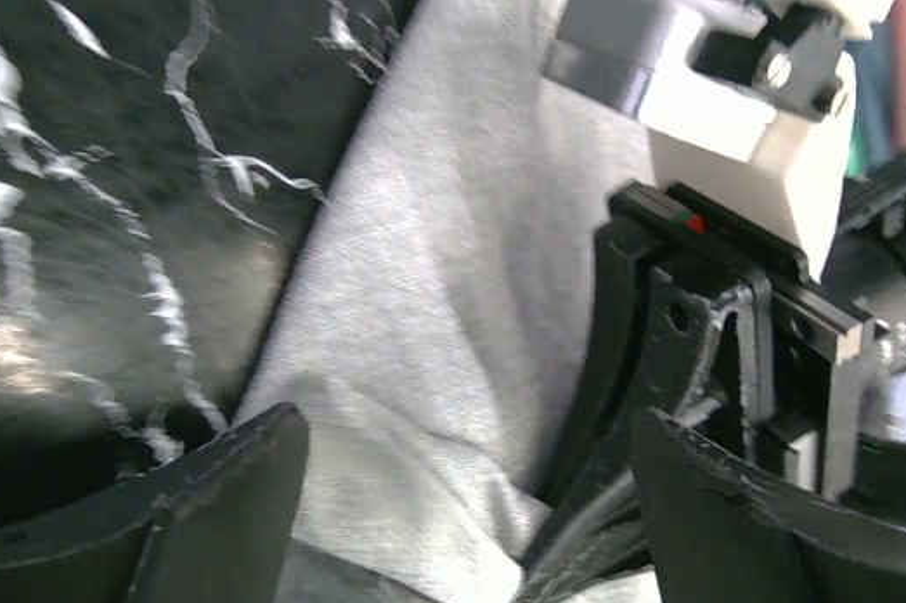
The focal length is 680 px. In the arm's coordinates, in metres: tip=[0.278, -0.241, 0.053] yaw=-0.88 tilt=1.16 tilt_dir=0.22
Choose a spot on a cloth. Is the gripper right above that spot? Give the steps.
Cloth: pixel (427, 347)
Spot straight below the gripper: (359, 419)
Gap right in the image ≈ 0.019 m
Gap up in the image ≈ 0.020 m
Image right, in the arm's axes = (cos(yaw), sin(yaw)) = (cos(-0.88), sin(-0.88)) = (0.637, -0.771)
Image up, in the arm's axes = (-sin(yaw), cos(yaw)) = (0.771, 0.637)
Move = gap right · image right + gap up · image up = 0.019 · (0.637, -0.771) + 0.020 · (0.771, 0.637) = (0.028, -0.002) m
New position = tip + move = (0.278, -0.241) + (0.028, -0.002) = (0.306, -0.243) m
Length of the move = √(0.028² + (-0.002)²) = 0.028 m
Lined up (within 0.02 m)? 0.028 ≥ 0.02, so no
